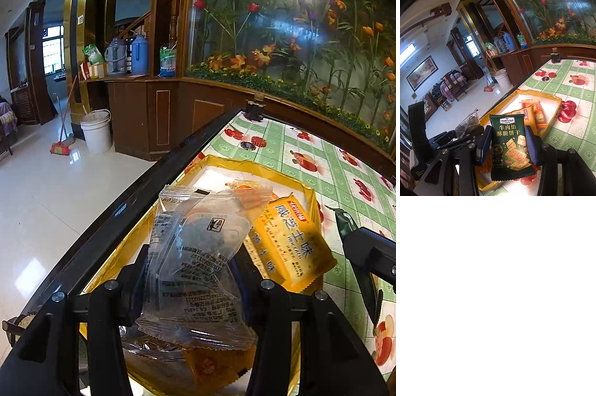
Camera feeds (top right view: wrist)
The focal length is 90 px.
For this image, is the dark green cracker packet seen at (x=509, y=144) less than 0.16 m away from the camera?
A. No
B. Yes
B
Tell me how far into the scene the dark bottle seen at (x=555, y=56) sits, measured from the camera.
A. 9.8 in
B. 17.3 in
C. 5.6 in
B
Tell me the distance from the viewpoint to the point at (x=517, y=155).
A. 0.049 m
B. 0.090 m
B
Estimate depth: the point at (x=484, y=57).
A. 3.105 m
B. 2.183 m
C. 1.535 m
B
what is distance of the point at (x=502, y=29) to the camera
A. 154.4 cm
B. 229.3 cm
A
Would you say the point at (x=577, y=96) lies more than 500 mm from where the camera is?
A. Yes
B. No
B
